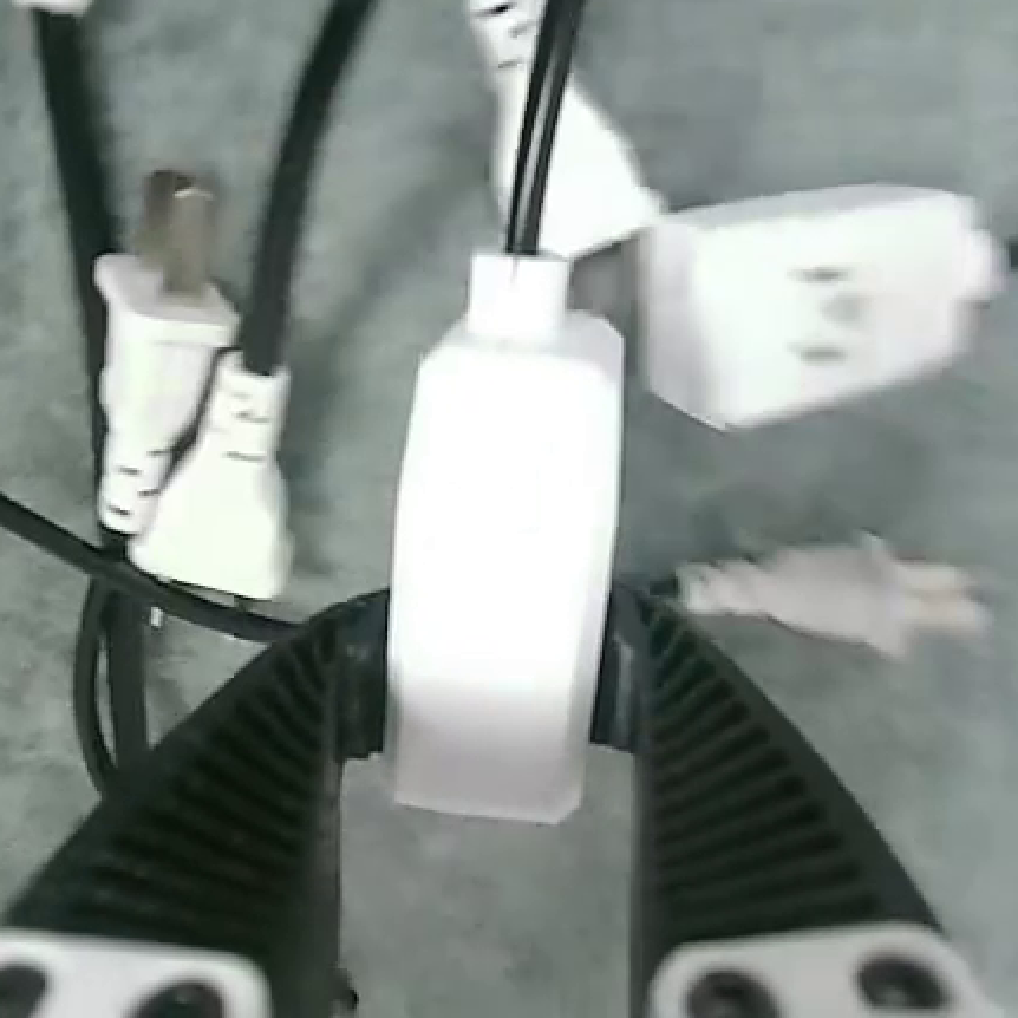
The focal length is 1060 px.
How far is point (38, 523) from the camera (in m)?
0.168
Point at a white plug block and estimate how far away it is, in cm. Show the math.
Pixel: (797, 303)
Endpoints: (804, 194), (838, 401)
Span in pixels = √((838 − 804)² + (401 − 194)²) = 210 px
Actual span ≈ 3.2 cm
Distance = focal length × actual span / span in pixels = 1060 × 3.2 / 210 = 16.2 cm
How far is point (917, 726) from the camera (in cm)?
23.1
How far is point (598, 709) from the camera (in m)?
0.128
